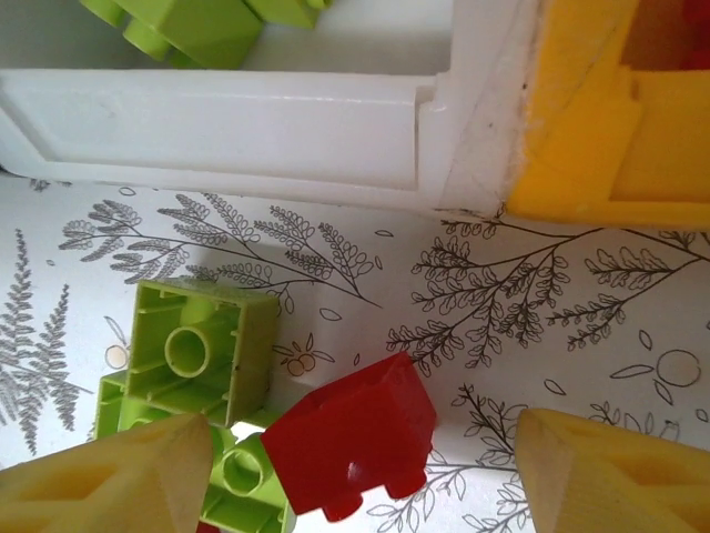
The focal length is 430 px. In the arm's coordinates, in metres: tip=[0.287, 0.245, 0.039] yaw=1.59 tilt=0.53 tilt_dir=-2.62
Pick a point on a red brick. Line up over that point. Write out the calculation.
Red brick: pixel (355, 438)
Spot straight below the gripper: (363, 431)
Offset right in the image ≈ 0.000 m
Offset up in the image ≈ 0.001 m
Image right, in the arm's axes = (cos(yaw), sin(yaw)) = (cos(1.59), sin(1.59)) = (-0.019, 1.000)
Image up, in the arm's axes = (-sin(yaw), cos(yaw)) = (-1.000, -0.019)
Move = offset right * image right + offset up * image up = 0.000 * (-0.019, 1.000) + 0.001 * (-1.000, -0.019) = (-0.001, 0.000) m
New position = tip + move = (0.287, 0.245) + (-0.001, 0.000) = (0.286, 0.245) m
Length of the move = sqrt((-0.001)^2 + 0.000^2) = 0.001 m
Lined up already (within 0.02 m)? 0.001 < 0.02, so yes
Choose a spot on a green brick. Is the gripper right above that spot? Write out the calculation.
Green brick: pixel (200, 349)
Spot straight below the gripper: (363, 431)
Offset right in the image ≈ -0.047 m
Offset up in the image ≈ 0.015 m
Image right, in the arm's axes = (cos(yaw), sin(yaw)) = (cos(1.59), sin(1.59)) = (-0.019, 1.000)
Image up, in the arm's axes = (-sin(yaw), cos(yaw)) = (-1.000, -0.019)
Move = offset right * image right + offset up * image up = -0.047 * (-0.019, 1.000) + 0.015 * (-1.000, -0.019) = (-0.014, -0.047) m
New position = tip + move = (0.287, 0.245) + (-0.014, -0.047) = (0.273, 0.198) m
Length of the move = sqrt((-0.014)^2 + (-0.047)^2) = 0.049 m
Lined up (within 0.02 m)? 0.049 >= 0.02, so no
